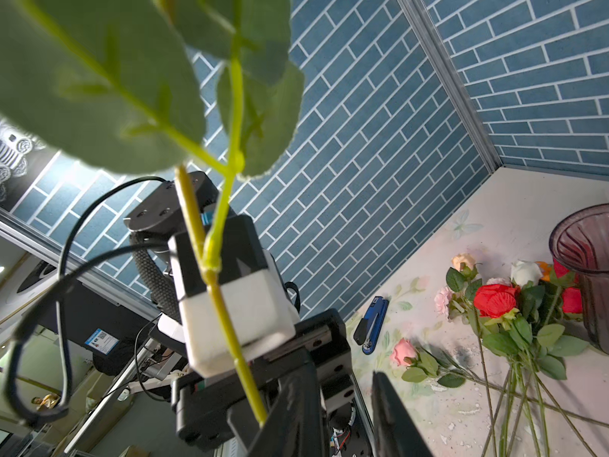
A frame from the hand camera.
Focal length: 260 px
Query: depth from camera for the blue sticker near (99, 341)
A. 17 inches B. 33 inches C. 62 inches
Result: B
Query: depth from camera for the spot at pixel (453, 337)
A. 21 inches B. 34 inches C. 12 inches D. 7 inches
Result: A
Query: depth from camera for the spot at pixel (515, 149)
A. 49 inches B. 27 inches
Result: B
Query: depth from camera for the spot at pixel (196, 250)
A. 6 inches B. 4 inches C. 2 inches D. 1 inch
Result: B
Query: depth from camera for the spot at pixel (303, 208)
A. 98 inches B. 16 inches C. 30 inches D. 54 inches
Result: C
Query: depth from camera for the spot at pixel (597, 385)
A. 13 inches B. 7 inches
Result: A
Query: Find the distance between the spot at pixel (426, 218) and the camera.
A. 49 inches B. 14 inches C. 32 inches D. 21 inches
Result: C
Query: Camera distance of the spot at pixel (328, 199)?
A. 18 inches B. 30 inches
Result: B
